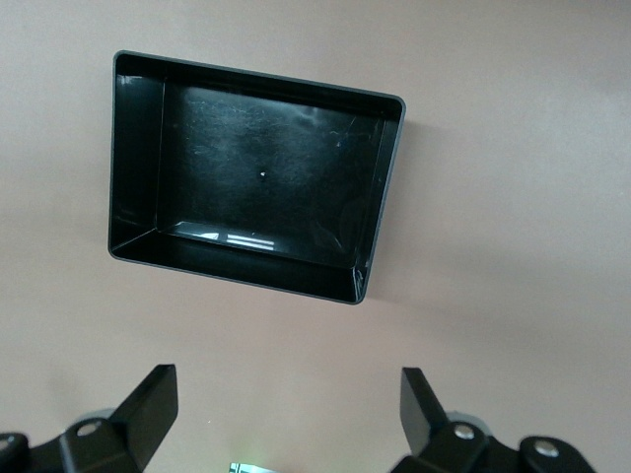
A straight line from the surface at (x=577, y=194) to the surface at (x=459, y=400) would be 13.7 inches long.
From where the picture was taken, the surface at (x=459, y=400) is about 23.4 inches away.
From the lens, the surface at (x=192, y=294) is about 23.1 inches away.
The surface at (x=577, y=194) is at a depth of 19.8 inches.
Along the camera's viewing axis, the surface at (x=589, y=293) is 21.0 inches out.
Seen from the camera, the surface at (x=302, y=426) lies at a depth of 24.9 inches.
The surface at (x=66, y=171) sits 21.8 inches from the camera.
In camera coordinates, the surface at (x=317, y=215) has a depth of 21.2 inches.
